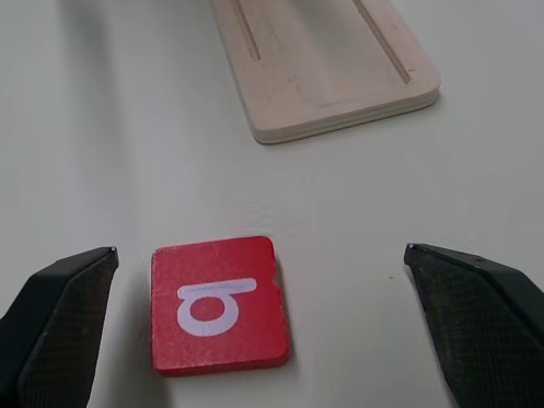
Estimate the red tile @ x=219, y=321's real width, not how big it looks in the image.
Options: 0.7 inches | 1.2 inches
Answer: 1.2 inches
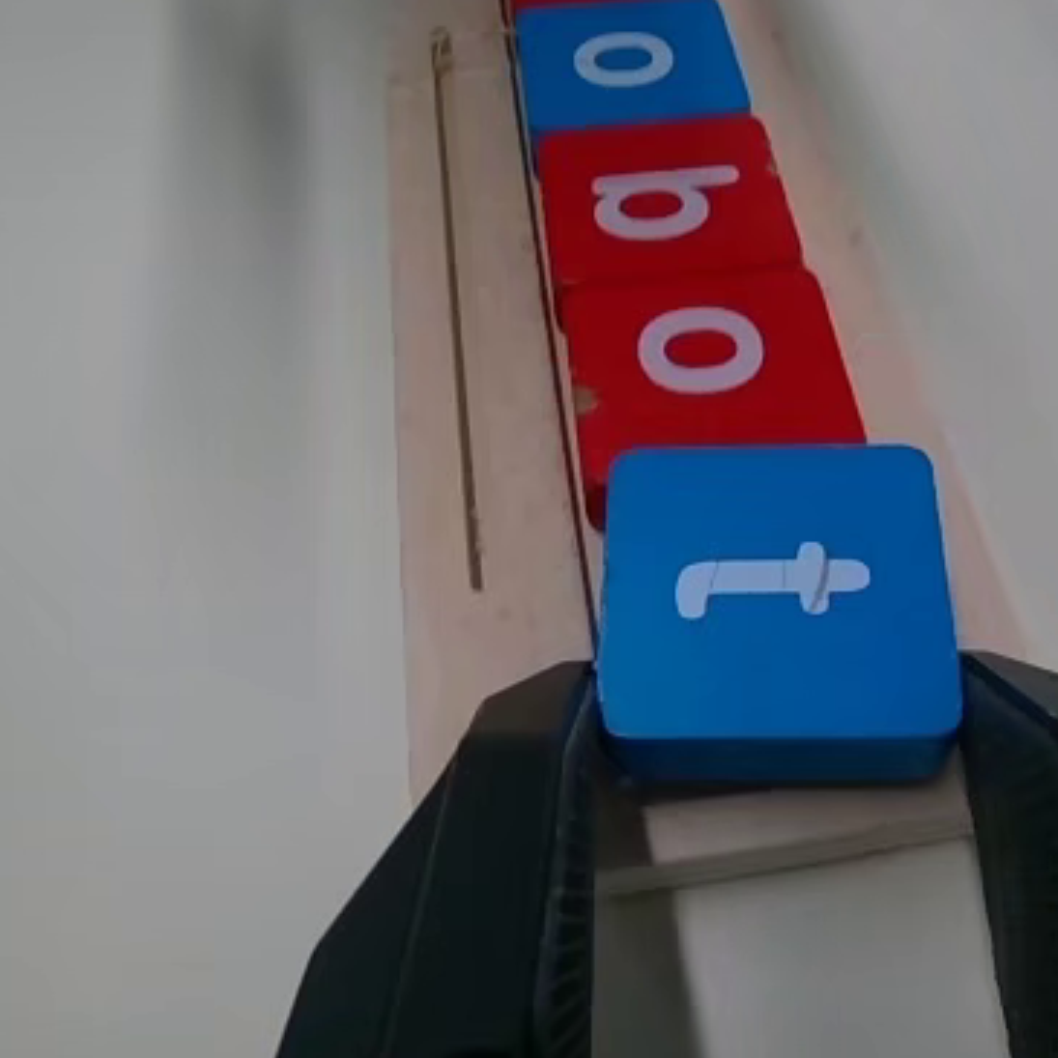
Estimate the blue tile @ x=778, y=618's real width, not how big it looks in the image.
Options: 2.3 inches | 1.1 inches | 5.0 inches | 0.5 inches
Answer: 1.1 inches
